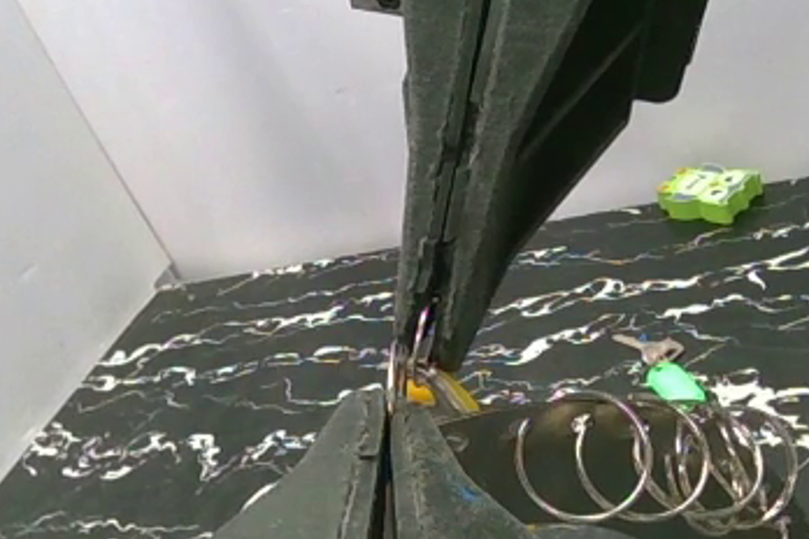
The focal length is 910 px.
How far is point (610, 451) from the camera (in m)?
0.160
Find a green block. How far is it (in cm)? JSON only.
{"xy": [712, 193], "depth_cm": 70.0}
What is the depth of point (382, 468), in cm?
12.0
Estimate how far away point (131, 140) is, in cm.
93.3
